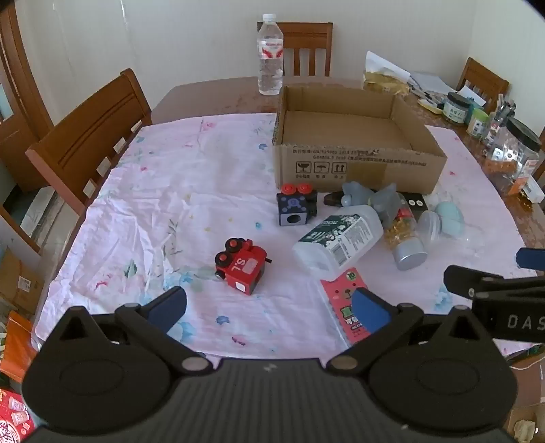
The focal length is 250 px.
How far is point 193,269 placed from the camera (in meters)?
0.278

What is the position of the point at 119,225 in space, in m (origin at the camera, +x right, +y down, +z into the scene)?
(-0.219, -0.006, 0.324)

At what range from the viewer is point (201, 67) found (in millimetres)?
1160

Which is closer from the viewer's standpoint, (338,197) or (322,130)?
(338,197)

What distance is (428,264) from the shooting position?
0.268 m

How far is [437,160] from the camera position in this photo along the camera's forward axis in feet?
0.932

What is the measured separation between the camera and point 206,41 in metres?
1.041

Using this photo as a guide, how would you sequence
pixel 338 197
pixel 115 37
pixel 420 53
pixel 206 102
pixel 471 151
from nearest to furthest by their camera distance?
pixel 338 197 → pixel 471 151 → pixel 206 102 → pixel 115 37 → pixel 420 53

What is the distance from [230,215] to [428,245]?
249mm

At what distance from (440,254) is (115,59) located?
171.8 centimetres

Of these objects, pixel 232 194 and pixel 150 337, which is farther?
pixel 232 194

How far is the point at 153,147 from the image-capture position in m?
0.448

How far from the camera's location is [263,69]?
1.731 ft

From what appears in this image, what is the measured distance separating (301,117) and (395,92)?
0.308m

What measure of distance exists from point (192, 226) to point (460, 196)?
426mm

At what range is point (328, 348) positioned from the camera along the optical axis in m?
0.221

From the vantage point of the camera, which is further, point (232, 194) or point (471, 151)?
point (471, 151)

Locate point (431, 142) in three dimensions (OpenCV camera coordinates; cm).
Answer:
(25.1, -13.4, 31.8)

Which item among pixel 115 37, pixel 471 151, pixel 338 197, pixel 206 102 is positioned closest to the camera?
pixel 338 197

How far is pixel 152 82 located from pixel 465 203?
1574 mm

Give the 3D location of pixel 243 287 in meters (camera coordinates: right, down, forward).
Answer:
(-0.027, 0.058, 0.251)

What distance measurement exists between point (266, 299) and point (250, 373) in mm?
204

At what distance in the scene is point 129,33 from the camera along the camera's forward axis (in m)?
0.926
